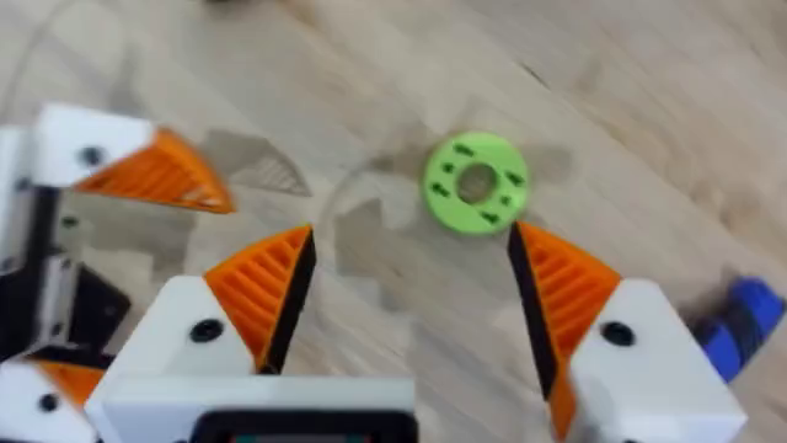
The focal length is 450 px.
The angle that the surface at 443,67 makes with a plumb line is 90°.
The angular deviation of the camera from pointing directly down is 7°.
